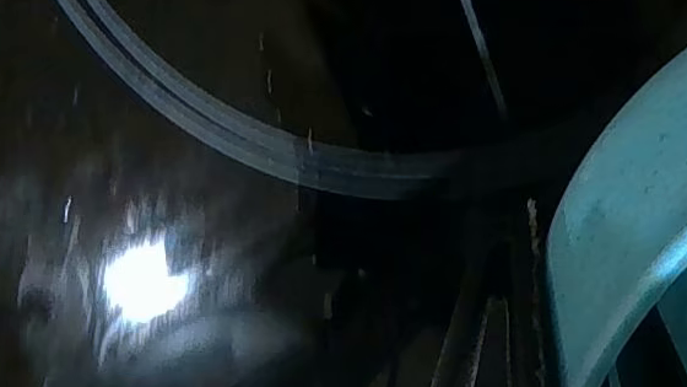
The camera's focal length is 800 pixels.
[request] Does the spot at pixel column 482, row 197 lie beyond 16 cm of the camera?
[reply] yes
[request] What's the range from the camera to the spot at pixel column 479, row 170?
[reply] 22.5 cm
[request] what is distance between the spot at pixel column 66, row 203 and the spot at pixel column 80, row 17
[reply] 4.9 cm
